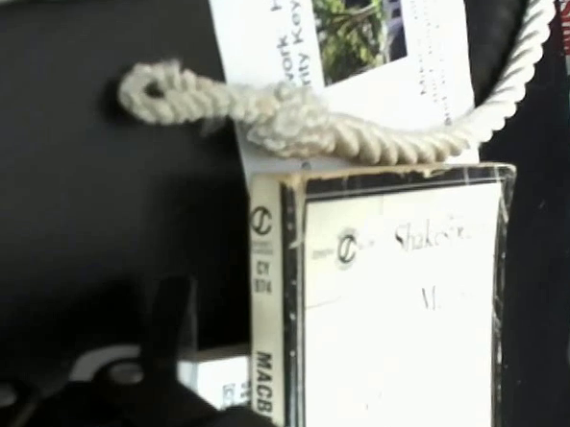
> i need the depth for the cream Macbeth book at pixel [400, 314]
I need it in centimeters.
19.0
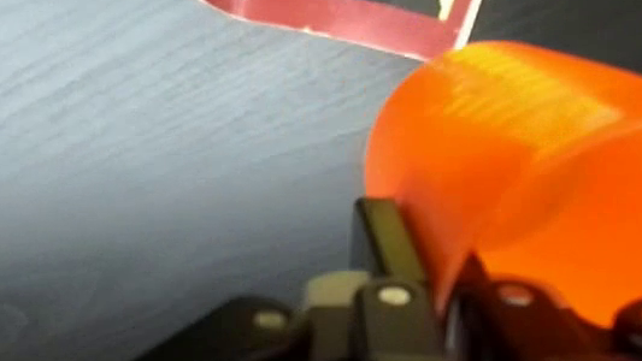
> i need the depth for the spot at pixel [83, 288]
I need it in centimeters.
38.0
